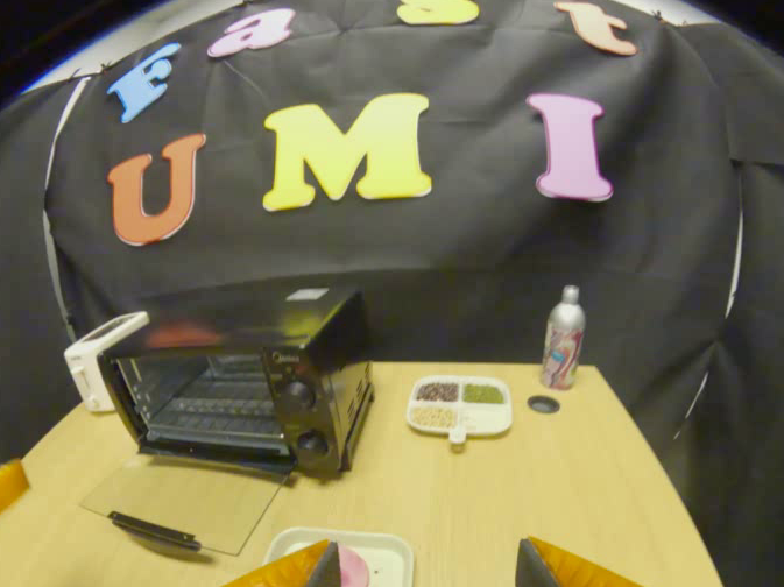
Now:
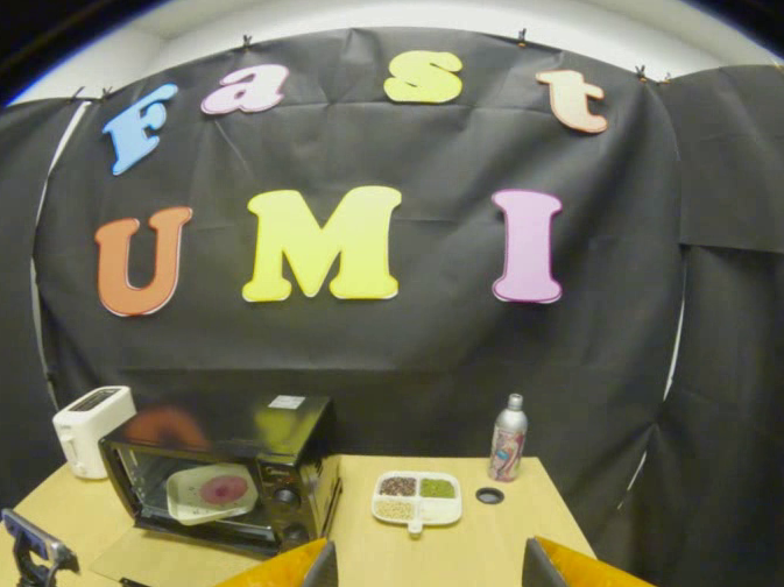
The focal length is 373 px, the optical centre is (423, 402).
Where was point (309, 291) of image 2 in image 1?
[334, 194]
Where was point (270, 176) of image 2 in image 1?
[286, 96]
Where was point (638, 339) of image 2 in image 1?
[695, 249]
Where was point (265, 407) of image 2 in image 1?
[283, 301]
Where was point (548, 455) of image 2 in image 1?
[606, 365]
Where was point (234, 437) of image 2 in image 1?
[241, 326]
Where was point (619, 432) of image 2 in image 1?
[678, 351]
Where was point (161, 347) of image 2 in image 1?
[180, 269]
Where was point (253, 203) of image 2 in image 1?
[269, 120]
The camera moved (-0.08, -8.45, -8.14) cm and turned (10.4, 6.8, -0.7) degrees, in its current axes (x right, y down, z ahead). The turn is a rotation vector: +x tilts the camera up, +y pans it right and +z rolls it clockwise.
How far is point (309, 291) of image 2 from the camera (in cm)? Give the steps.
Same point in image 1: (334, 194)
Lens distortion: too large to triangulate
Estimated depth ≈ 76.2 cm
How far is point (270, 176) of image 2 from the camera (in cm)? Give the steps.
Same point in image 1: (286, 96)
Lens distortion: too large to triangulate
Estimated depth ≈ 65.3 cm
